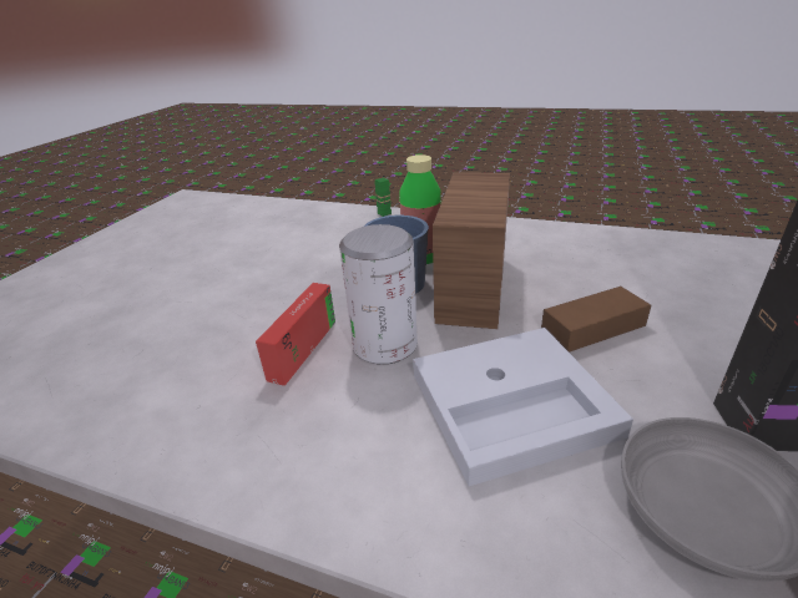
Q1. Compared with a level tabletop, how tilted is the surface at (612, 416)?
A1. approximately 1°

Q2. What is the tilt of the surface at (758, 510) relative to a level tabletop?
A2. approximately 0°

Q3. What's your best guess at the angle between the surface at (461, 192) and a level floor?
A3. approximately 0°

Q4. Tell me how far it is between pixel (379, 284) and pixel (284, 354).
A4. approximately 11.2 cm

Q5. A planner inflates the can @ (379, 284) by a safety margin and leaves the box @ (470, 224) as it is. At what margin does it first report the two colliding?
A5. approximately 2.9 cm

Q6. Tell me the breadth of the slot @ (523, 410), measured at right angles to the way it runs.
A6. approximately 4.4 cm

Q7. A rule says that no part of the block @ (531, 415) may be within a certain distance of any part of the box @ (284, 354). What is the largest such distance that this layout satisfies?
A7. approximately 11.1 cm

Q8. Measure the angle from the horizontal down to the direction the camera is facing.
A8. approximately 33°

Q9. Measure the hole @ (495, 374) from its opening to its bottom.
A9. approximately 1.1 cm

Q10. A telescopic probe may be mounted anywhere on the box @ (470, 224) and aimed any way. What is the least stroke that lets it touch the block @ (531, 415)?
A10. approximately 3.7 cm

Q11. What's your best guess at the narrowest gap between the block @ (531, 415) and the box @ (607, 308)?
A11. approximately 1.2 cm

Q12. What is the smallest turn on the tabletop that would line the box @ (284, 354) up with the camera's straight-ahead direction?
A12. approximately 22°

